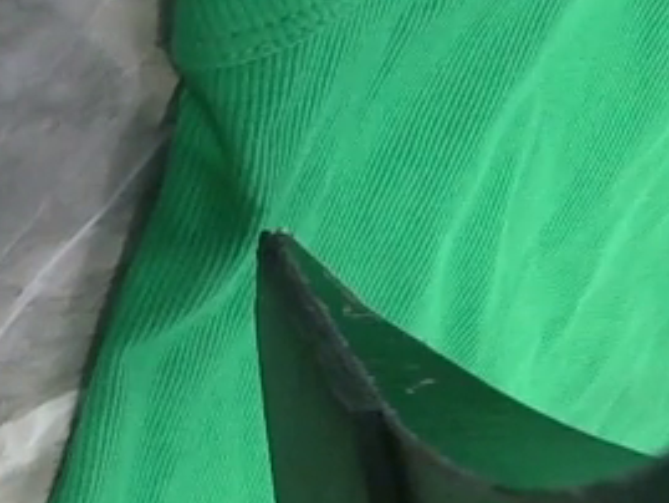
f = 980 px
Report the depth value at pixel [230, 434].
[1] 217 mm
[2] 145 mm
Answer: 1
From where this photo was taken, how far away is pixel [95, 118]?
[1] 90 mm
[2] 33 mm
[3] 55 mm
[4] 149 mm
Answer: 4
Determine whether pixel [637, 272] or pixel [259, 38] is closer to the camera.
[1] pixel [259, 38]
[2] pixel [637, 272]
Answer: 1
